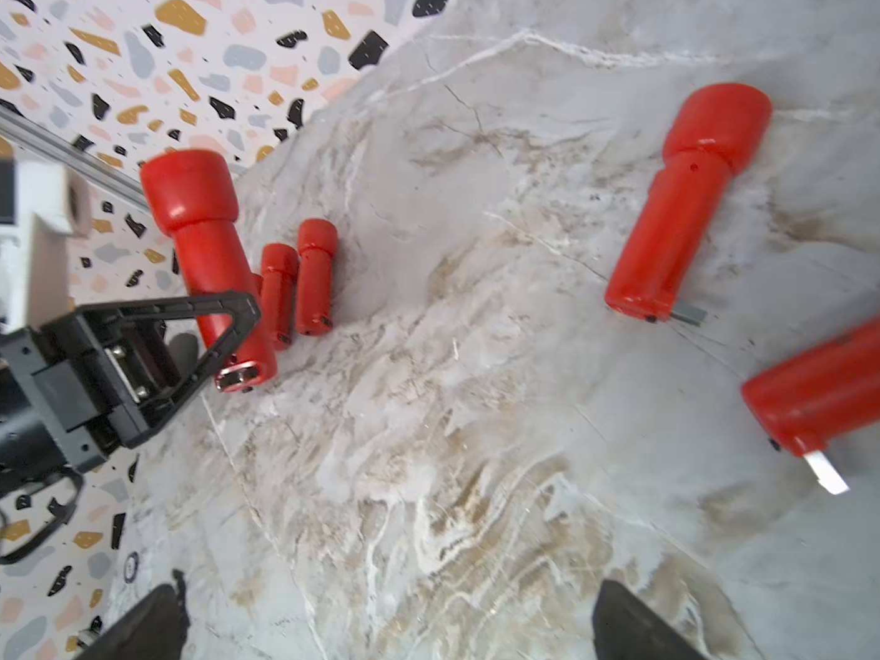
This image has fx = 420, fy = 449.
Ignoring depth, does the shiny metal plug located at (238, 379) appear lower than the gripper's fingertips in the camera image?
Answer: No.
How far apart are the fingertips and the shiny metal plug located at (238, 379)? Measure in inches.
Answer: 6 in.
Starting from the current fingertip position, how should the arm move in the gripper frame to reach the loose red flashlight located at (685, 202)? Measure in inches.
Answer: 6 in right, 2 in up, 7 in forward.
